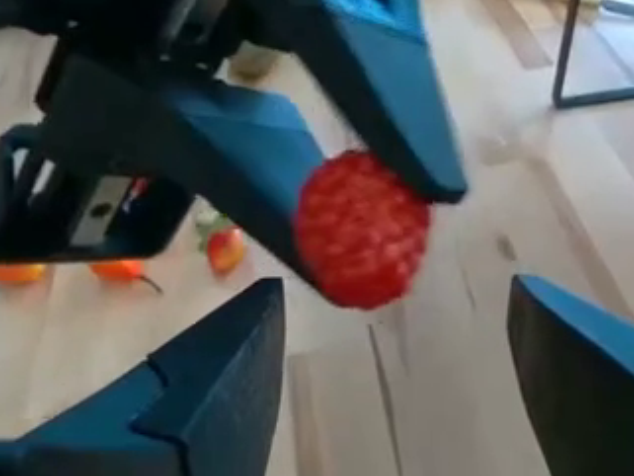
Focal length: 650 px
Operator: width of the berry in inches?
Robot: 0.9
Operator: Along the viewing direction, how far away is the berry in inches?
Robot: 3.8
